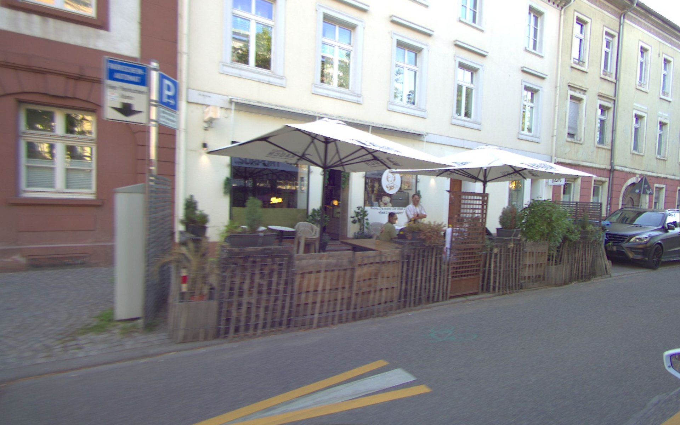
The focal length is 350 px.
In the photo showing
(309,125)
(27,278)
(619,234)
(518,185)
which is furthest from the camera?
(518,185)

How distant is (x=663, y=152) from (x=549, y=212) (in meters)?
19.7

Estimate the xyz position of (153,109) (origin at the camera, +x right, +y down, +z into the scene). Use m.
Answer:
(-2.50, -1.34, 4.62)

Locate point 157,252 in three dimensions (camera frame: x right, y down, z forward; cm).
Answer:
(-234, 45, 441)

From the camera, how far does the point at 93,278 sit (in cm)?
614

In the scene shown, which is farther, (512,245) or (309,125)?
(512,245)

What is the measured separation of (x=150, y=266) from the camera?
13.2 feet

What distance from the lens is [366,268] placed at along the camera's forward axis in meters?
5.09

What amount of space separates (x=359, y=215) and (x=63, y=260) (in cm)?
678

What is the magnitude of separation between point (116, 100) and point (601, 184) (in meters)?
20.8

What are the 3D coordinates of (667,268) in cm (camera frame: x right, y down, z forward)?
(894, 143, 958)

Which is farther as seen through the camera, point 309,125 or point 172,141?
point 172,141

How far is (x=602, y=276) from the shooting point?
27.4 feet

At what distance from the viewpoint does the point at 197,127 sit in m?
7.83

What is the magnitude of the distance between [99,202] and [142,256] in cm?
390

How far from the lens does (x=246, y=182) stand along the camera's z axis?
1372cm

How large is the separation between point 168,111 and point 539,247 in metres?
7.39

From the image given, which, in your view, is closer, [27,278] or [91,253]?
[27,278]

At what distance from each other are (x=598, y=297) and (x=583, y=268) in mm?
2312

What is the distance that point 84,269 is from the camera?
21.6 ft

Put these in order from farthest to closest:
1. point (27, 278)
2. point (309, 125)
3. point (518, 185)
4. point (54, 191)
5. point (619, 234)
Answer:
point (518, 185) > point (619, 234) > point (54, 191) > point (27, 278) > point (309, 125)

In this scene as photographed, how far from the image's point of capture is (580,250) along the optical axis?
827 cm

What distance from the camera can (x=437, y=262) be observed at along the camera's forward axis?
5945mm
